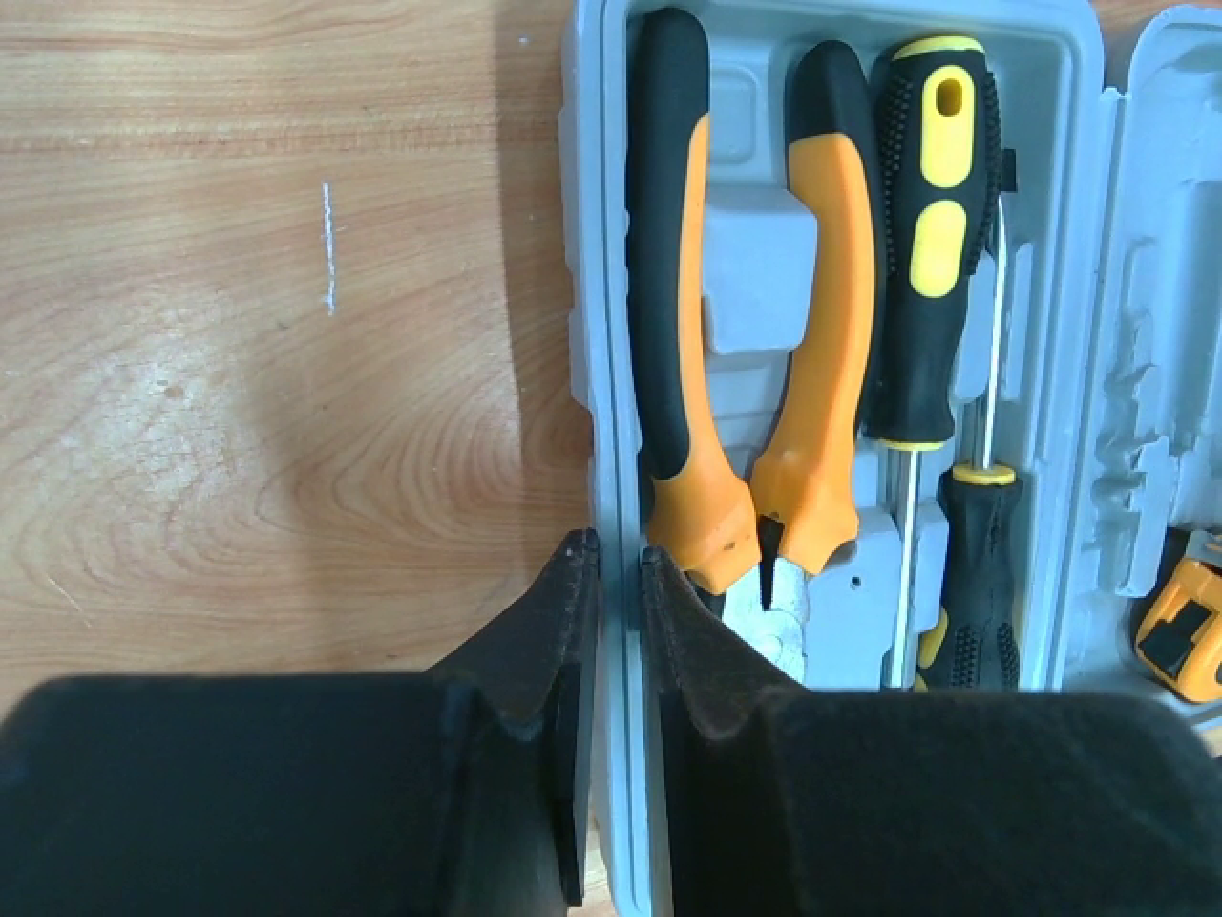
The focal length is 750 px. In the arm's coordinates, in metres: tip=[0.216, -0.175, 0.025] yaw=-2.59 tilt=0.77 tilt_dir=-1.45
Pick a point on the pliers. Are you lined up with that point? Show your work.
Pliers: pixel (722, 526)
Going straight down, the gripper lands at: (591, 536)
Error right in the image ≈ 0.019 m
Error up in the image ≈ 0.007 m
Image right, in the arm's axes = (cos(yaw), sin(yaw)) = (cos(-2.59), sin(-2.59)) = (-0.852, -0.524)
Image up, in the arm's axes = (-sin(yaw), cos(yaw)) = (0.524, -0.852)
Move = error right · image right + error up · image up = 0.019 · (-0.852, -0.524) + 0.007 · (0.524, -0.852) = (-0.013, -0.016) m
Target = tip + move = (0.216, -0.175) + (-0.013, -0.016) = (0.203, -0.191) m
Length of the move = √((-0.013)² + (-0.016)²) = 0.021 m
Lined up (within 0.02 m)? 0.021 ≥ 0.02, so no
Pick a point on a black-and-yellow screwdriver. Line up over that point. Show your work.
Black-and-yellow screwdriver: pixel (940, 123)
Going straight down, the gripper lands at: (591, 536)
Error right in the image ≈ 0.062 m
Error up in the image ≈ 0.087 m
Image right, in the arm's axes = (cos(yaw), sin(yaw)) = (cos(-2.59), sin(-2.59)) = (-0.852, -0.524)
Image up, in the arm's axes = (-sin(yaw), cos(yaw)) = (0.524, -0.852)
Move = error right · image right + error up · image up = 0.062 · (-0.852, -0.524) + 0.087 · (0.524, -0.852) = (-0.007, -0.107) m
Target = tip + move = (0.216, -0.175) + (-0.007, -0.107) = (0.209, -0.282) m
Length of the move = √((-0.007)² + (-0.107)²) = 0.107 m
Lined up to begin with (within 0.02 m)? 0.107 ≥ 0.02, so no
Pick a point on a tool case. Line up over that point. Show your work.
Tool case: pixel (1121, 377)
Going straight down, the gripper lands at: (591, 536)
Error right in the image ≈ 0.150 m
Error up in the image ≈ 0.034 m
Image right, in the arm's axes = (cos(yaw), sin(yaw)) = (cos(-2.59), sin(-2.59)) = (-0.852, -0.524)
Image up, in the arm's axes = (-sin(yaw), cos(yaw)) = (0.524, -0.852)
Move = error right · image right + error up · image up = 0.150 · (-0.852, -0.524) + 0.034 · (0.524, -0.852) = (-0.110, -0.108) m
Target = tip + move = (0.216, -0.175) + (-0.110, -0.108) = (0.106, -0.283) m
Length of the move = √((-0.110)² + (-0.108)²) = 0.154 m
Lined up to begin with (within 0.02 m)? 0.154 ≥ 0.02, so no
